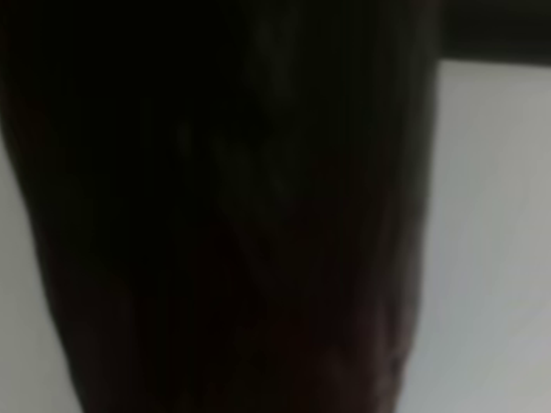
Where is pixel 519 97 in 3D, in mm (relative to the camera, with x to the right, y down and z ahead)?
(69, -31, 271)

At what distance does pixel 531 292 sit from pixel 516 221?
0.072 feet

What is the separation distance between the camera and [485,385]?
28.3cm

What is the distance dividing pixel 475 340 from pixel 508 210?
40mm

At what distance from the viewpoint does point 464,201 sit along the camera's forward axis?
0.906 feet

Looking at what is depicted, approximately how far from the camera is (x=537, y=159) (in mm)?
273

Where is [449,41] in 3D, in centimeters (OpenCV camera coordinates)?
(4.7, -4.5, 26.2)

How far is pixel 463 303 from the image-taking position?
0.28 metres

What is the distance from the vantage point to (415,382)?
0.28 metres

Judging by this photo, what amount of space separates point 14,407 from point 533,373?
160mm

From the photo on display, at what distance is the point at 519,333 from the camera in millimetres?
280

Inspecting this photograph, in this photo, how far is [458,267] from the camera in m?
0.28

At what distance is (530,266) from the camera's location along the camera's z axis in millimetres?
277

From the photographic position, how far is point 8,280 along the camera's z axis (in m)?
0.29

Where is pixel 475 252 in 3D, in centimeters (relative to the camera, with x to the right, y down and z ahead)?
(5.9, 1.3, 27.8)
